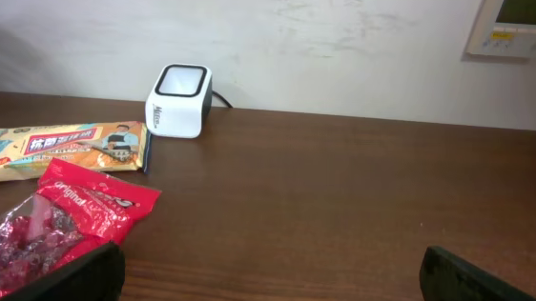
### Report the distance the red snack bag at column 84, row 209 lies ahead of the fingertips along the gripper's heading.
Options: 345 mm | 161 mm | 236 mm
161 mm

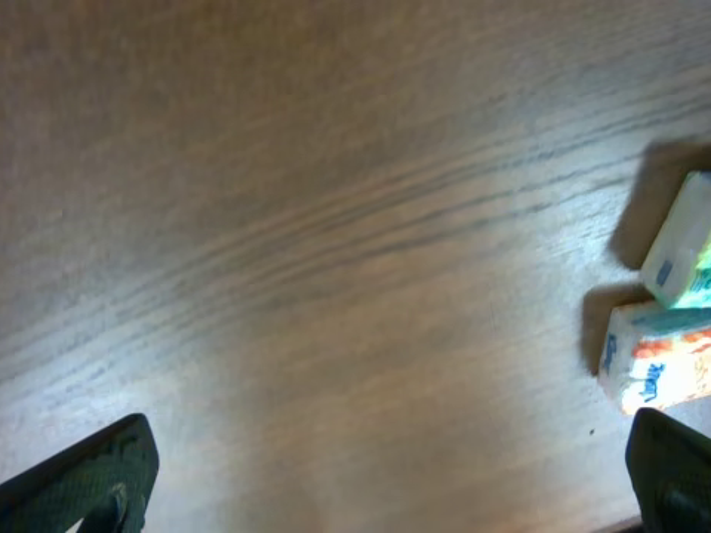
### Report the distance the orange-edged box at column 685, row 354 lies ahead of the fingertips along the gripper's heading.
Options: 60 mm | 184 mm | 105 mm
105 mm

